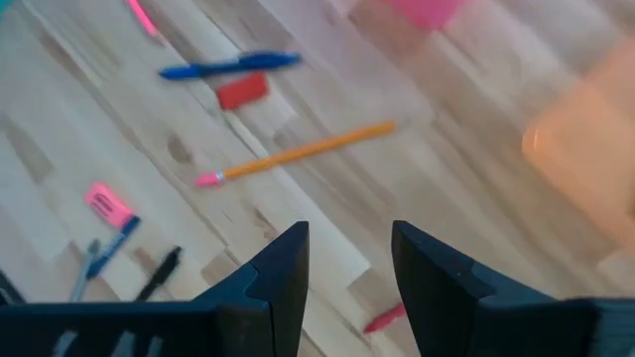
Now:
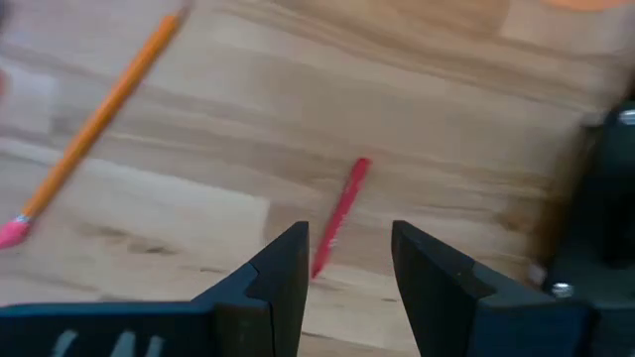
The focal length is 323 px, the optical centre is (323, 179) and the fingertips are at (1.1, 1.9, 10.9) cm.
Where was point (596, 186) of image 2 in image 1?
out of view
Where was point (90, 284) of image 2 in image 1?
[225, 238]
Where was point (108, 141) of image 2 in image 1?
[298, 164]
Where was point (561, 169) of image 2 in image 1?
out of view
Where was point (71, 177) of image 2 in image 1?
[263, 171]
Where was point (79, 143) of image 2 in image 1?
[284, 156]
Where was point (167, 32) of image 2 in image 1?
[382, 130]
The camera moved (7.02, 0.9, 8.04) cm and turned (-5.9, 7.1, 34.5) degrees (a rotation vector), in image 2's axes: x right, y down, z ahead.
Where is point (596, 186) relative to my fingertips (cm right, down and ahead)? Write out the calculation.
In image 1: out of view, so can't triangulate
Depth ≈ 19.0 cm
Right of the camera ≈ 16.3 cm
Down from the camera ≈ 0.4 cm
Offset = (right, down, depth) − fingertips = (16.3, 0.4, 19.0) − (1.1, 1.9, 10.9) = (15.2, -1.5, 8.1) cm
Is that point where the fingertips would close? no
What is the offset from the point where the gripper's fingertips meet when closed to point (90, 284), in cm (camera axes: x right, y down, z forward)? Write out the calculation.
In image 1: (225, 238)
Lens distortion: small
With the camera's turn undone = (225, 238) rotated by (5.9, -7.1, -34.5) degrees = (227, 265)
Disparity in x = 227 − 90 = 137 px
Pixels from centre = 227 − 323 = -96 px
Depth = (focal length × move right − pixels from centre × move ahead) ÷ disparity = (323 × 7.02 − (-96) × 8.04) ÷ 137 = (2267.46 − (-771.84)) ÷ 137 = 3039.3 ÷ 137 = 22.2 cm
Right of the camera ≈ -16.3 cm
Down from the camera ≈ 7.3 cm
Offset = (right, down, depth) − fingertips = (-16.3, 7.3, 22.2) − (1.1, 1.9, 10.9) = (-17.4, 5.4, 11.3) cm
Is that point where the fingertips would close? no
